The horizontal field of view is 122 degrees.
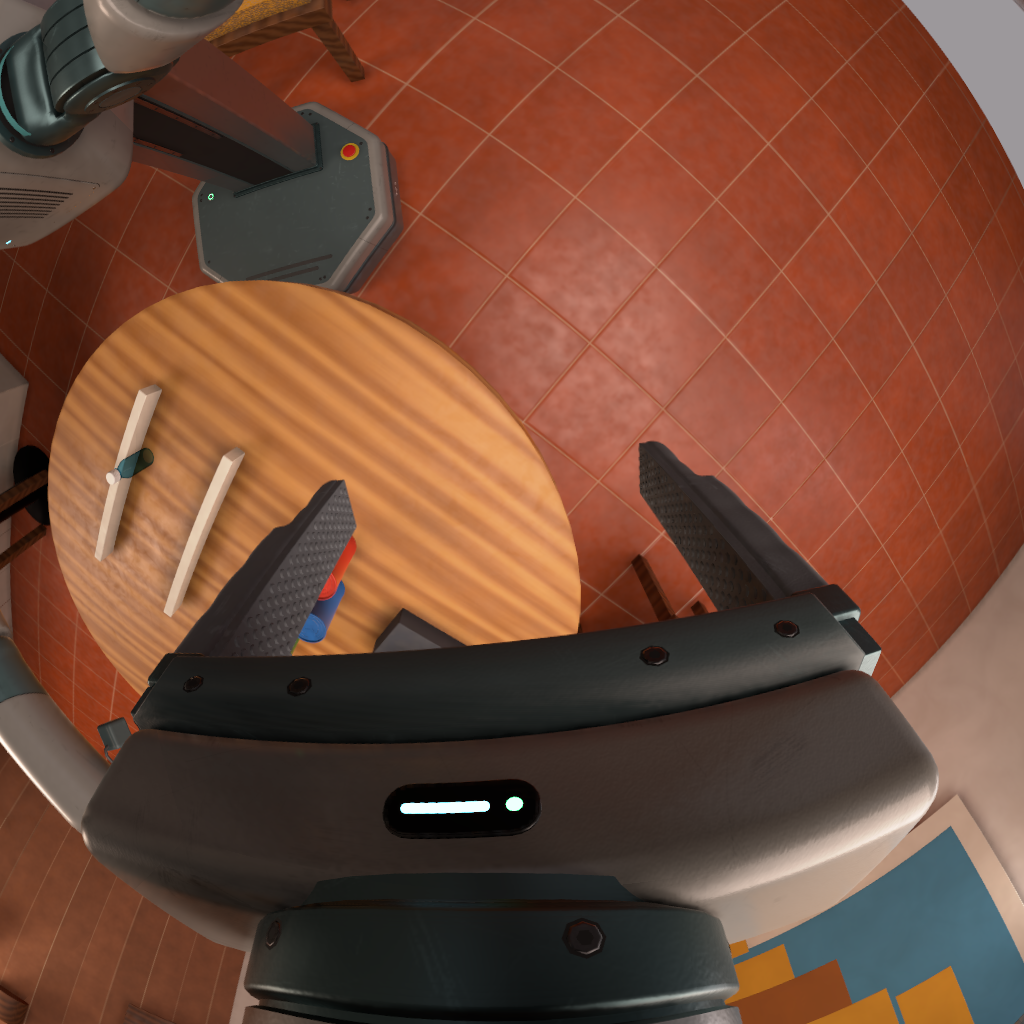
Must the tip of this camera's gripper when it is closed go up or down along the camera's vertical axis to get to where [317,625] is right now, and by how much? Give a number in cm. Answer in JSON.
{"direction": "down", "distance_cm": 18.8}

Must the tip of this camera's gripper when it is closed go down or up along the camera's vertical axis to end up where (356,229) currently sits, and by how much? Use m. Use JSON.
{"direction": "up", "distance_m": 0.675}

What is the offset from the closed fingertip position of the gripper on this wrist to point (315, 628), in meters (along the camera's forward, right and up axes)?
(0.491, -0.300, -0.194)

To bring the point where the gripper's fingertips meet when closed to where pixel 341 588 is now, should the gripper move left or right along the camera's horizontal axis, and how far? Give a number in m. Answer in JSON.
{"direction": "left", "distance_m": 0.285}

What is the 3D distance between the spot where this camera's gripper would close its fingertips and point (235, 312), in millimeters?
635

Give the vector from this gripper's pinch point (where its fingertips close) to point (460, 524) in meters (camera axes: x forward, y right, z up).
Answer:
(0.551, -0.073, -0.031)

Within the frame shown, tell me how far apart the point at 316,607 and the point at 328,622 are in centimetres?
3.1

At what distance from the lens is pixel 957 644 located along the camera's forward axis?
78.44 inches

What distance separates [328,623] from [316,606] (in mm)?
34

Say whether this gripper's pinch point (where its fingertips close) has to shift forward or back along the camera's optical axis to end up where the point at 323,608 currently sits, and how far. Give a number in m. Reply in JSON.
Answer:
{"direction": "forward", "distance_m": 0.503}

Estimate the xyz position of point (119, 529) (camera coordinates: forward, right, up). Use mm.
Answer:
(741, -786, -35)

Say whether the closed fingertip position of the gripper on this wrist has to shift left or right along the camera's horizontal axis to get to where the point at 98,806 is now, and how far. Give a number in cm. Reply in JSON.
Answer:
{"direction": "left", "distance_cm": 5.5}

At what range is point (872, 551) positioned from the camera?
174.7 centimetres

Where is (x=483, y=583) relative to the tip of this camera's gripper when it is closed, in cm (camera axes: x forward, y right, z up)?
(59.9, -4.0, -13.2)

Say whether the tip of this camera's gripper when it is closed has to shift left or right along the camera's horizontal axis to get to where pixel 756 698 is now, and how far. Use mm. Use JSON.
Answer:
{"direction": "right", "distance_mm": 43}

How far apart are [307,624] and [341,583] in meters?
0.11

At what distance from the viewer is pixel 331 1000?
0.078 feet

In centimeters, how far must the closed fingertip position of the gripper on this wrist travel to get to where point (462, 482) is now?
52.7

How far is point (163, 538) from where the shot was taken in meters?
0.75

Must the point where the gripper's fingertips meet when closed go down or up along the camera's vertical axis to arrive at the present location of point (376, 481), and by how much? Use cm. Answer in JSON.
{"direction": "up", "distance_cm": 3.6}
